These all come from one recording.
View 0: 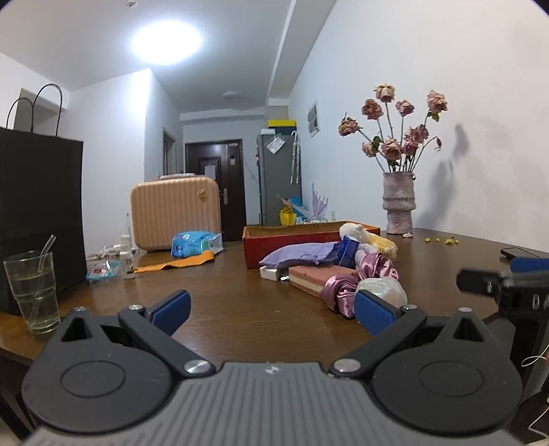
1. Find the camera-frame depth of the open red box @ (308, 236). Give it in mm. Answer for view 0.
572 mm
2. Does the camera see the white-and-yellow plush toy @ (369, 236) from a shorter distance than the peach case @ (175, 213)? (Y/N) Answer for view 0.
Y
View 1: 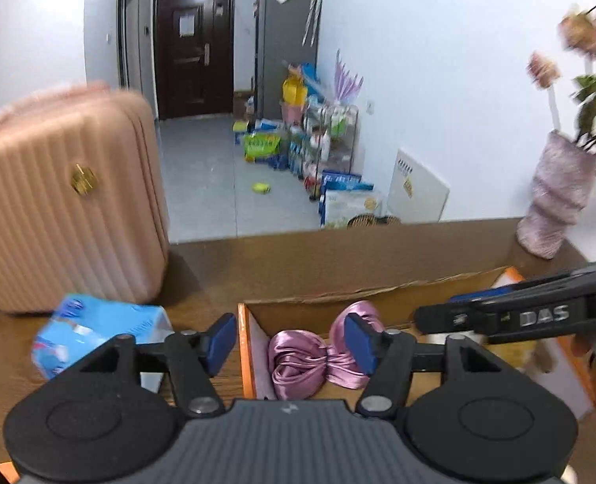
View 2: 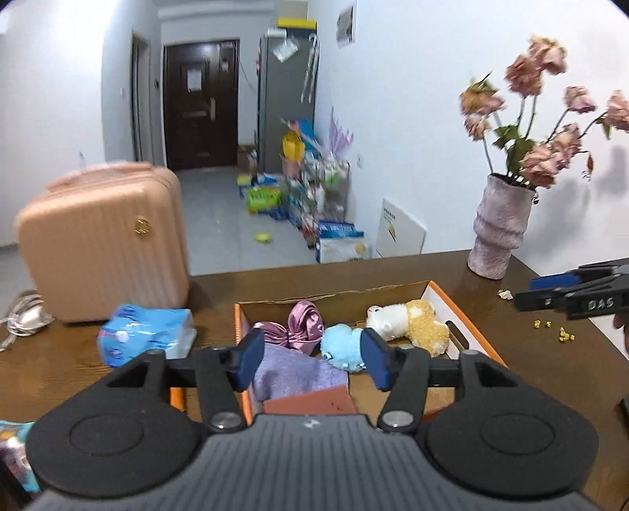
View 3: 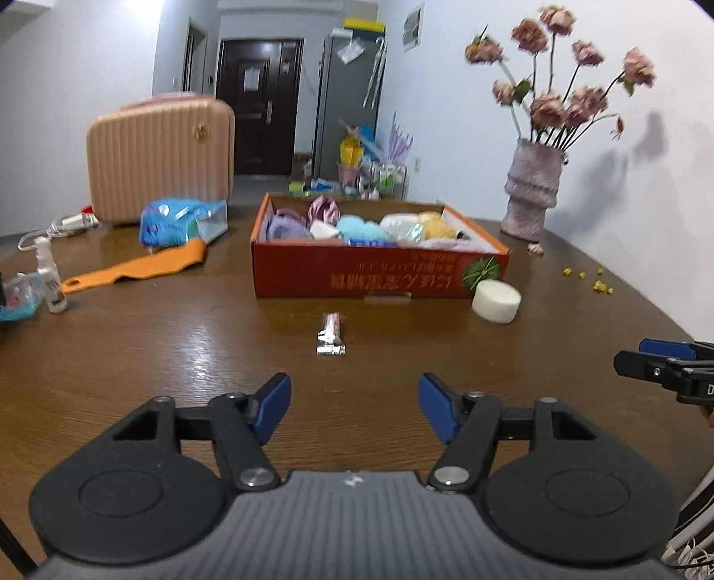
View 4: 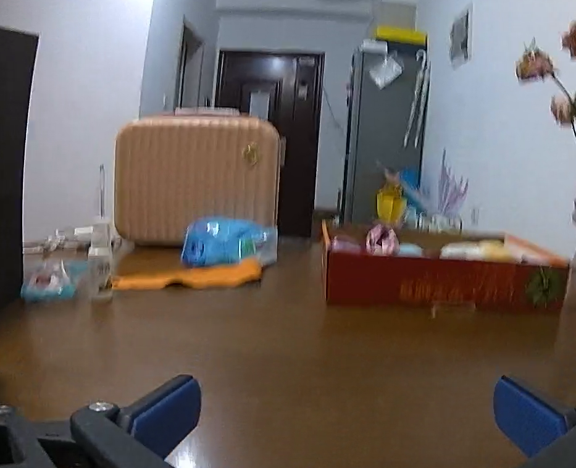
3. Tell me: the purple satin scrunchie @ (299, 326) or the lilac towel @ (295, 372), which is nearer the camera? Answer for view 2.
the lilac towel
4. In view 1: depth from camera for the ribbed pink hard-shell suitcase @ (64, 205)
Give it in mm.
205 mm
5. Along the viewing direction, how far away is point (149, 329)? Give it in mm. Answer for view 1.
237 mm
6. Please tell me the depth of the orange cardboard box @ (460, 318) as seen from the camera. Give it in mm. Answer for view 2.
412 mm
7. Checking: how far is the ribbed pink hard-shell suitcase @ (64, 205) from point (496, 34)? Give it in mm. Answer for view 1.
1164 mm
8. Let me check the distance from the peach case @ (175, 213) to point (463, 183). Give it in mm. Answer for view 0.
1049 mm
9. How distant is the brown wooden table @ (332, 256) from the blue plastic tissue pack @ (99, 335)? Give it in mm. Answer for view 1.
317 mm
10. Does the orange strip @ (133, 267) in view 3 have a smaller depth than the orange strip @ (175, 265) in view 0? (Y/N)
Y
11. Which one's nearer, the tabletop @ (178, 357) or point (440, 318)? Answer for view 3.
the tabletop @ (178, 357)
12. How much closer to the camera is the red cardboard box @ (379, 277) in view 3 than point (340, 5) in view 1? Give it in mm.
1306 mm
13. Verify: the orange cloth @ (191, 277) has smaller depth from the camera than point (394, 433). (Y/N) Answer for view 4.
N
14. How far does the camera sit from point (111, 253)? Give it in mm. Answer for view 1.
249 mm
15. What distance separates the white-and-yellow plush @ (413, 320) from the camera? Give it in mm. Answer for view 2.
430 mm
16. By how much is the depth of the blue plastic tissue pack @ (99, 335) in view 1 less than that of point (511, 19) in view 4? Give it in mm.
1532 mm
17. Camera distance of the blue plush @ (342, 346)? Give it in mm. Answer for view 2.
397 mm
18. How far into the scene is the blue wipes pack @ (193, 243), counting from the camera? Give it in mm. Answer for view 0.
707 mm
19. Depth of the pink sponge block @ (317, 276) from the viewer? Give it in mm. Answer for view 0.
388 mm
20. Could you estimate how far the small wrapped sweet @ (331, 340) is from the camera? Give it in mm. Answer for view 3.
317 mm
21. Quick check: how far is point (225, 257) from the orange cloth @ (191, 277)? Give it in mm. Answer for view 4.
88 mm
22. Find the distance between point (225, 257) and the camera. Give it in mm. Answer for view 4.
711 mm
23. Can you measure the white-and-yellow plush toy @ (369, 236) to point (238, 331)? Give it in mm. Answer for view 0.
366 mm
